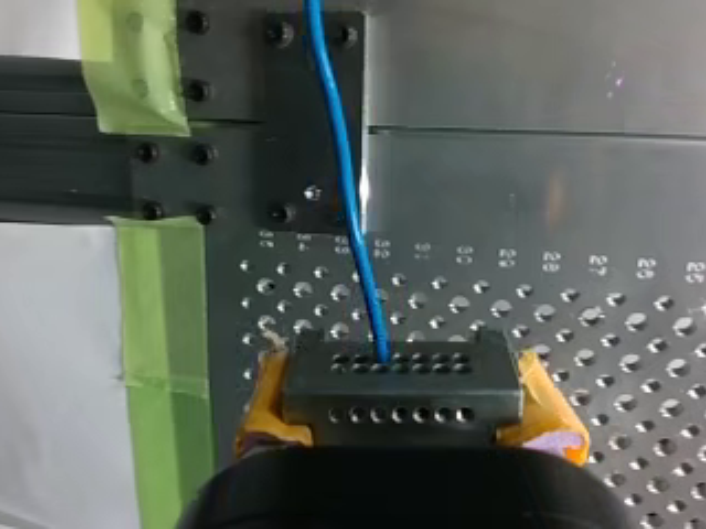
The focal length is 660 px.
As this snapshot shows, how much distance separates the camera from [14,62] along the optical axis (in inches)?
13.80

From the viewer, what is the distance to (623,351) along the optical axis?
299mm

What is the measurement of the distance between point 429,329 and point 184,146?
15.1 cm

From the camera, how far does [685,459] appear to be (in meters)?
0.303

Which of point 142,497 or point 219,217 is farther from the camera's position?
point 142,497

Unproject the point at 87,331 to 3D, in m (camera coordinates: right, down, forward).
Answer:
(-0.148, 0.038, 0.381)

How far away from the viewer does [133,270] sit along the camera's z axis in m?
0.361

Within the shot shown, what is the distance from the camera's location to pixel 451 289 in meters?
0.315

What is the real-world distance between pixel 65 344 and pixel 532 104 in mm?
286

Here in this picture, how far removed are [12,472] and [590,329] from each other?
36.1 cm

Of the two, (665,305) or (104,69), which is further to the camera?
(104,69)

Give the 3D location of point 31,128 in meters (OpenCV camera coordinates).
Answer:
(-0.170, -0.072, 0.368)

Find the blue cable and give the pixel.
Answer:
(345,186)

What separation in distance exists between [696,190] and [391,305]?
0.145 metres

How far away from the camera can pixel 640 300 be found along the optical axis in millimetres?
291

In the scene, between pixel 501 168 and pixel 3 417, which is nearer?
pixel 501 168

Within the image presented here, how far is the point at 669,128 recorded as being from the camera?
272mm

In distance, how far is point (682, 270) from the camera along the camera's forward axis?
0.283m
